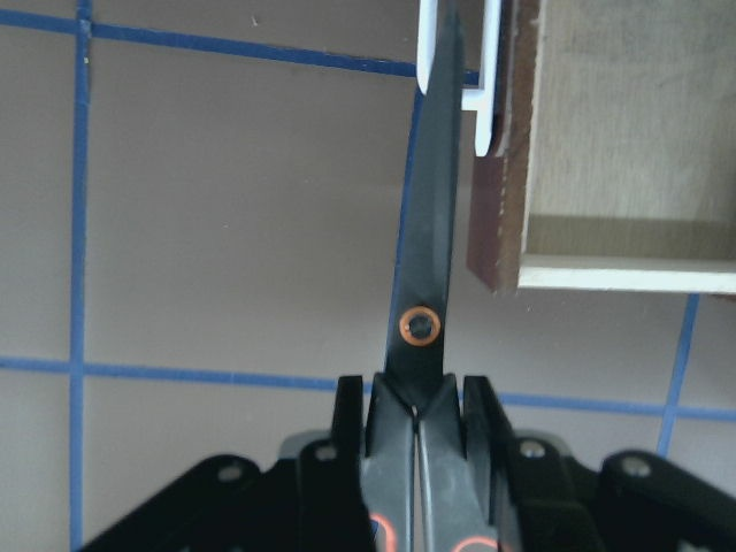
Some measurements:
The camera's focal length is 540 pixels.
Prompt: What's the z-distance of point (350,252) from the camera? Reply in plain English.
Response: 40.6 centimeters, roughly.

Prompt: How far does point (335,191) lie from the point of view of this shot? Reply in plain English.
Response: I'd estimate 39.7 centimeters.

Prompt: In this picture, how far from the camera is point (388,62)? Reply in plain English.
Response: About 38.3 centimeters.

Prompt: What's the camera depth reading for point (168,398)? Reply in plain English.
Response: 41.6 centimeters.

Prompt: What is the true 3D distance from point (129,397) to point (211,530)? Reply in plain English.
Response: I get 36.5 centimeters.

